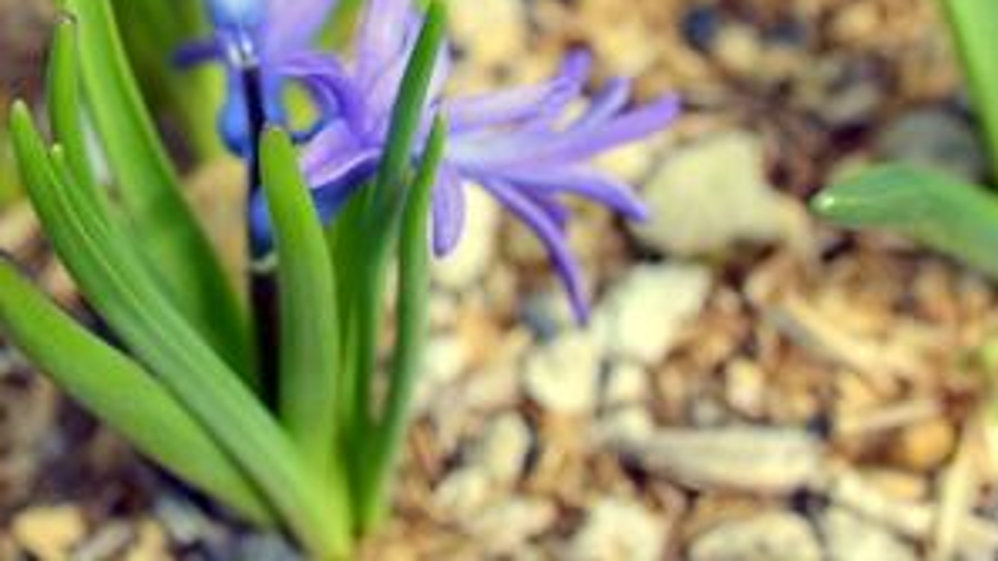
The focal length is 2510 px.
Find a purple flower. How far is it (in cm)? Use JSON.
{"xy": [478, 129], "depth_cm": 23.6}
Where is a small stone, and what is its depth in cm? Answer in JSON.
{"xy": [730, 458], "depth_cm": 27.6}
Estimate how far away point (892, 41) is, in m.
0.314
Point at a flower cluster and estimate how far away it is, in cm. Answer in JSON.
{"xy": [367, 89], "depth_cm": 23.2}
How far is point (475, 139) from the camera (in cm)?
23.7
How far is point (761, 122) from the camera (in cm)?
30.7
